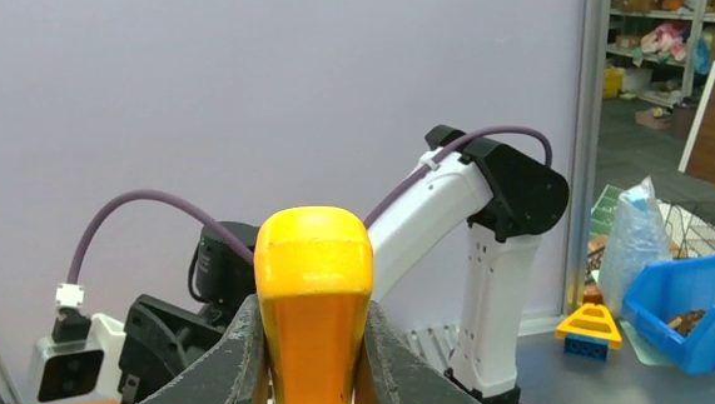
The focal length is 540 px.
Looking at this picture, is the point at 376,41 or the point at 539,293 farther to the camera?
the point at 539,293

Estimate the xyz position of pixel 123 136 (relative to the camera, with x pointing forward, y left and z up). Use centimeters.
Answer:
(77.9, 34.3, 9.5)

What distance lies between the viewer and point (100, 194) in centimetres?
80.3

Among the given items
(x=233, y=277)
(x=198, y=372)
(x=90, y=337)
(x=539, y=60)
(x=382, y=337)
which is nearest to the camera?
(x=198, y=372)

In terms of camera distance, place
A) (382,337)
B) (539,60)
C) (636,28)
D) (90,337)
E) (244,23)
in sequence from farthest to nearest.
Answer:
1. (636,28)
2. (539,60)
3. (244,23)
4. (90,337)
5. (382,337)

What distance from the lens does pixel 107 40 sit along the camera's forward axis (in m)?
0.73

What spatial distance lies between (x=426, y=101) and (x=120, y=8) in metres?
0.45

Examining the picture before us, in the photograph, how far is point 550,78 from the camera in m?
0.84

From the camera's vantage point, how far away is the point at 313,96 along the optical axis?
80.0cm

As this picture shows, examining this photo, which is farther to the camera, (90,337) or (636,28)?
(636,28)

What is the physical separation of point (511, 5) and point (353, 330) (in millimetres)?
783

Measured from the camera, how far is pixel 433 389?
0.08 meters

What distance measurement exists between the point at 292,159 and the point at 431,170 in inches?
14.34

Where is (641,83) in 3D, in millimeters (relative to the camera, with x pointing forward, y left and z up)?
(4401, -2198, 914)

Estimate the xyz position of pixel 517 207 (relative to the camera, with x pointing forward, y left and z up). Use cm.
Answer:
(50.8, -14.6, -0.5)

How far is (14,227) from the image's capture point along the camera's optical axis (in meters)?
0.80

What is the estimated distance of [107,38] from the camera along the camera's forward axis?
0.73 metres

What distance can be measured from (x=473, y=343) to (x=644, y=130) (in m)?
4.03

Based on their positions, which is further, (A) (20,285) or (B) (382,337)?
(A) (20,285)

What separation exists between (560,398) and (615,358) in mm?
138

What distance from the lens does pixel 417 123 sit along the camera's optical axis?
836mm

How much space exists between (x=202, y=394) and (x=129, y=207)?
0.81m

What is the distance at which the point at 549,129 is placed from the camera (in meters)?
0.87
